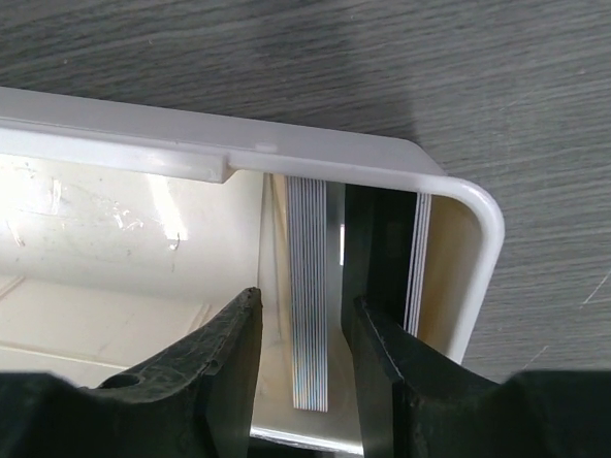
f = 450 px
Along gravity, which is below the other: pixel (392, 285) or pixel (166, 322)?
pixel (166, 322)
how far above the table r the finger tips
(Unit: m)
0.039 meters
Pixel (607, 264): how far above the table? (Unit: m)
0.000 meters
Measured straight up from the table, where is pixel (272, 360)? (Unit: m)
0.038 meters
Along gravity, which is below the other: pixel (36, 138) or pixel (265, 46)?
pixel (265, 46)
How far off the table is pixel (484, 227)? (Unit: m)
0.064 meters
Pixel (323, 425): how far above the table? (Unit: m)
0.059 meters
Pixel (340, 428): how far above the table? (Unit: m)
0.059 meters
